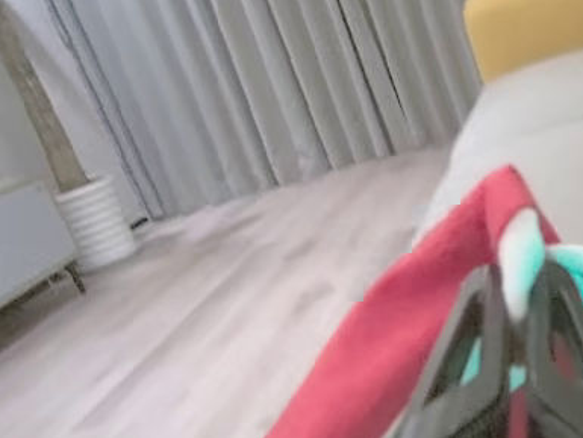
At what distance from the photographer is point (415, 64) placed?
3.688m

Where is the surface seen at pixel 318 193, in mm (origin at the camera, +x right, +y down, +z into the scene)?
(130, -117, 3559)

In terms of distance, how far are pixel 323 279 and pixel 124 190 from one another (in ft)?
7.231

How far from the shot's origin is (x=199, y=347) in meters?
2.157

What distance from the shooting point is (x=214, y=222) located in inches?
149.10

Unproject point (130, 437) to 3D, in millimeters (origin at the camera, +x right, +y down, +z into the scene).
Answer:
(-337, 479, 1789)

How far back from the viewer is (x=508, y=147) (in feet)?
4.705

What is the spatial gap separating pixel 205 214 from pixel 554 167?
9.767ft

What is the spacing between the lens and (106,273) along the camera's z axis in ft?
11.620

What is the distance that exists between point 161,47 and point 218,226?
1.018m

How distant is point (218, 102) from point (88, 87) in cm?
67.0

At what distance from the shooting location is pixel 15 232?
10.020 feet

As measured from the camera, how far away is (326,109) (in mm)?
3902

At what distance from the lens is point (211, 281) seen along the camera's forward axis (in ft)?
9.092

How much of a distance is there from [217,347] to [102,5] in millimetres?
2513

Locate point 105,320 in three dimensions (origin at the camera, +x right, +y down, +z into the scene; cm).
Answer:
(-60.3, 34.6, 280.0)

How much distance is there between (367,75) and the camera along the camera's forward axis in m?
3.785
